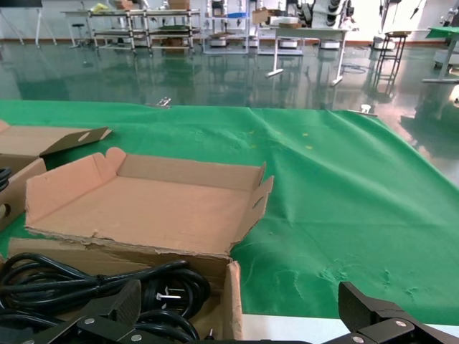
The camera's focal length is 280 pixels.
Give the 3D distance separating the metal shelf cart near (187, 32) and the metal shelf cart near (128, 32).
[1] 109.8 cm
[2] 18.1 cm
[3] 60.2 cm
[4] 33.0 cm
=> [1]
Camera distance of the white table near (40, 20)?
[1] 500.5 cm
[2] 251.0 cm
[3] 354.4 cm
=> [1]
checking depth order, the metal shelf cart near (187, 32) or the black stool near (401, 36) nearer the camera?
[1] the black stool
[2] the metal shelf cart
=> [1]
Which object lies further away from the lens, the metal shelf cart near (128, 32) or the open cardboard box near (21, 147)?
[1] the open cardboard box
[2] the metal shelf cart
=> [2]
